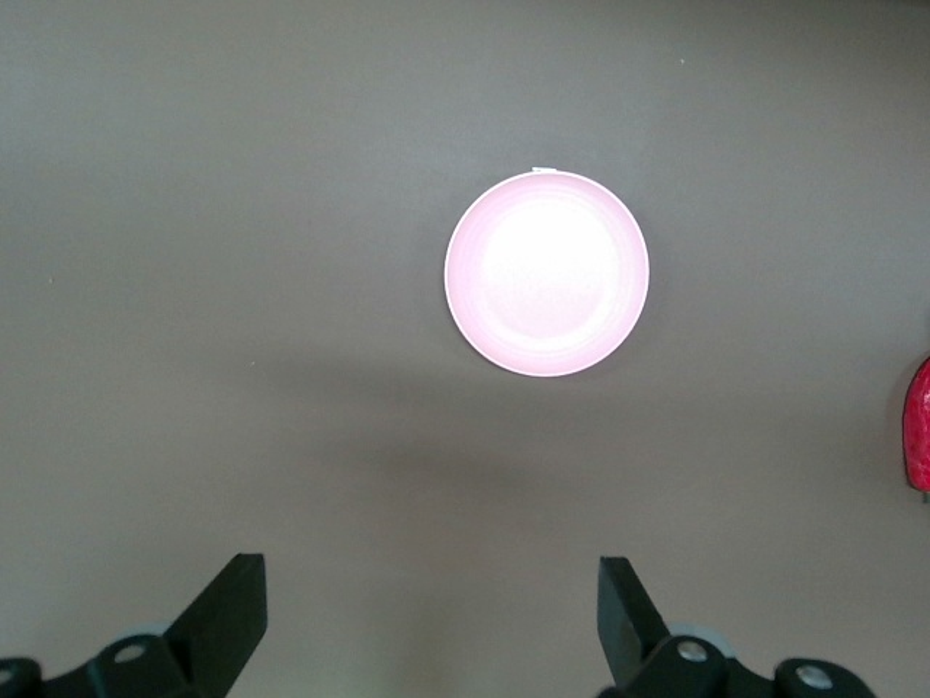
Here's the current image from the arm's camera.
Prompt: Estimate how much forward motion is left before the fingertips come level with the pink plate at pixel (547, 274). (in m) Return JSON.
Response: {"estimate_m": 0.409}

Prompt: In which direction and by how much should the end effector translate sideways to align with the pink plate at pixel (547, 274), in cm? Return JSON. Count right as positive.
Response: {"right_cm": 8.7}

